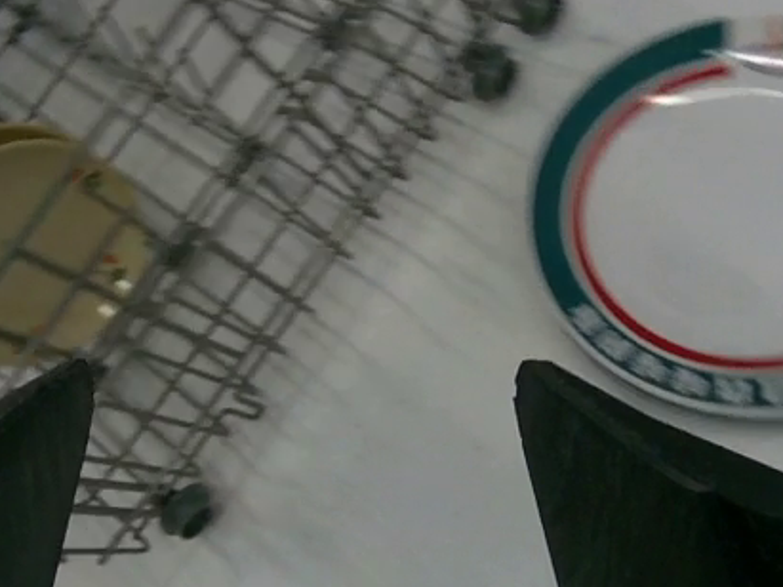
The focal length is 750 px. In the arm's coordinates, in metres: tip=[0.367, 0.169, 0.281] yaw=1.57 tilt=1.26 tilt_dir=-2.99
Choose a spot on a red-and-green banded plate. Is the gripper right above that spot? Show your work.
Red-and-green banded plate: at (722, 202)
Going straight down, the gripper lands at: (540, 489)
Offset right in the image ≈ 0.109 m
Offset up in the image ≈ 0.130 m
Image right, in the arm's axes = (cos(yaw), sin(yaw)) = (cos(1.57), sin(1.57)) = (0.001, 1.000)
Image up, in the arm's axes = (-sin(yaw), cos(yaw)) = (-1.000, 0.001)
Move = offset right * image right + offset up * image up = 0.109 * (0.001, 1.000) + 0.130 * (-1.000, 0.001) = (-0.130, 0.109) m
New position = tip + move = (0.367, 0.169) + (-0.130, 0.109) = (0.237, 0.278) m
Length of the move = sqrt((-0.130)^2 + 0.109^2) = 0.170 m
Lined up (within 0.02 m)? 0.170 >= 0.02, so no
